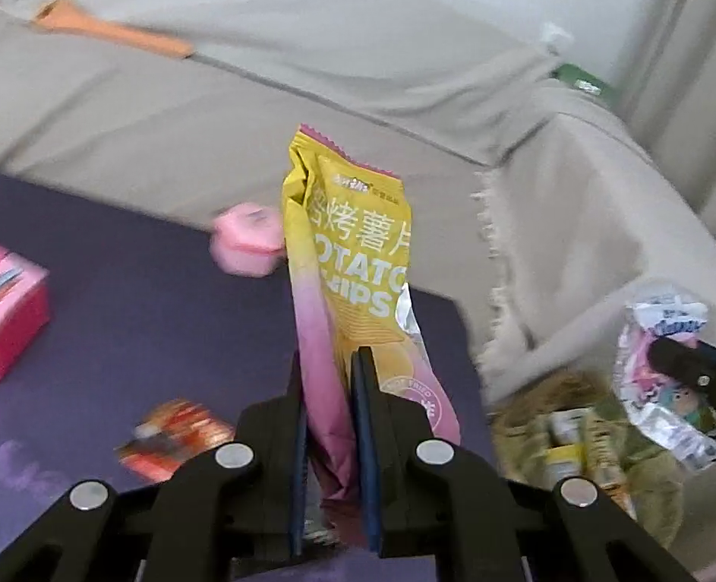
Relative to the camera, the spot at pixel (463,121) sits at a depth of 35 inches.
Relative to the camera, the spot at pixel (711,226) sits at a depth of 23 inches.
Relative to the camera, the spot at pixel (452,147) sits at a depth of 36 inches.
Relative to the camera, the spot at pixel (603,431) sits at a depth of 16 inches.
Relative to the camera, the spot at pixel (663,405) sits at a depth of 8 inches.
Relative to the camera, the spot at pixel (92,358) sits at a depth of 11 inches.
